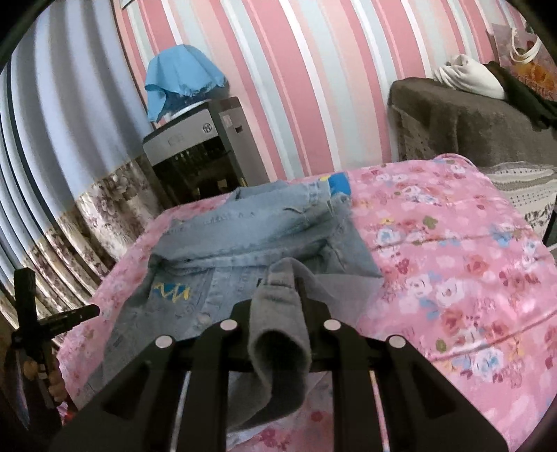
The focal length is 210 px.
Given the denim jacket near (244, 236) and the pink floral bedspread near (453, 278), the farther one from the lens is the denim jacket.
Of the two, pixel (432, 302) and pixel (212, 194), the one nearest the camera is pixel (432, 302).
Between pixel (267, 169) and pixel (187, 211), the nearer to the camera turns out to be pixel (187, 211).
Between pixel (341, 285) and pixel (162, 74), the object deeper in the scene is pixel (162, 74).
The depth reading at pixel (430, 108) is 0.409 m.
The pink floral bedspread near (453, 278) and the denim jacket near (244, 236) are 0.311 m apart.
